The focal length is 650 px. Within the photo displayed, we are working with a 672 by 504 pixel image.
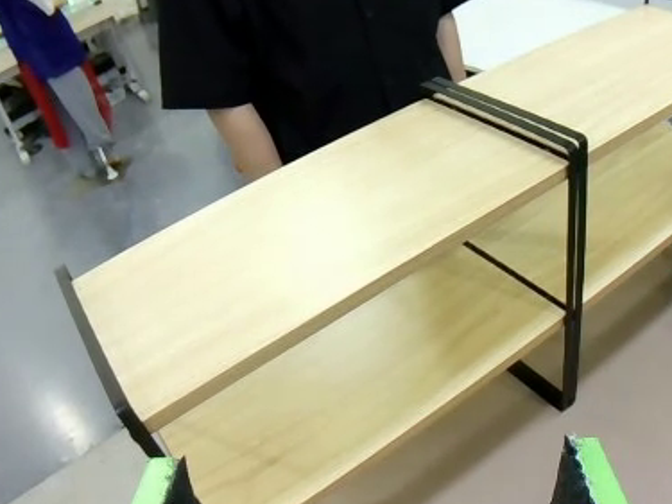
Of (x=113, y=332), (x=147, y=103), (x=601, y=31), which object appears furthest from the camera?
(x=147, y=103)

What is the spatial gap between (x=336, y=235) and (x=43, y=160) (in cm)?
362.7

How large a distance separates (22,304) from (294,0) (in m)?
2.235

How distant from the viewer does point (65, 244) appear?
279.7 centimetres

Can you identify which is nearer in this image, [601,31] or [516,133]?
[516,133]

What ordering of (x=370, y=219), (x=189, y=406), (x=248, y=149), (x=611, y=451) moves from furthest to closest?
(x=248, y=149) → (x=611, y=451) → (x=370, y=219) → (x=189, y=406)

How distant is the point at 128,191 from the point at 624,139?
280.6cm

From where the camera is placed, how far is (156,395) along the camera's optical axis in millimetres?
414

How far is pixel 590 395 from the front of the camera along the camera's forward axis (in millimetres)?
729

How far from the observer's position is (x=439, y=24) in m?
0.904

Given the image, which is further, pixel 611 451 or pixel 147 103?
pixel 147 103

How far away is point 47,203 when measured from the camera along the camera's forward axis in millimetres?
3169

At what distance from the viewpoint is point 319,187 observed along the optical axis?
0.567 m

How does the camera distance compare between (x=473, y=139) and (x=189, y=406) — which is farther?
(x=473, y=139)

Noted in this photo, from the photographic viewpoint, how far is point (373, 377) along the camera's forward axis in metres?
0.619

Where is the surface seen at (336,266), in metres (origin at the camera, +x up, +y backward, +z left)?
(-0.010, -0.479, 0.000)

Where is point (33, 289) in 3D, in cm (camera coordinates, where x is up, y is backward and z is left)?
(-14.3, -258.6, 130.0)

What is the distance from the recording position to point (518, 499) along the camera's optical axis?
25.49 inches

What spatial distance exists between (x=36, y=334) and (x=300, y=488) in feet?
7.002

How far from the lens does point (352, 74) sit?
821 mm

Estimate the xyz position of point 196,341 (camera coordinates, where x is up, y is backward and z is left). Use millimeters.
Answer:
(-62, -447, 98)

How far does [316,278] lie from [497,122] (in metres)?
0.233

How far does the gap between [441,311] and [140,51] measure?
4.376 meters
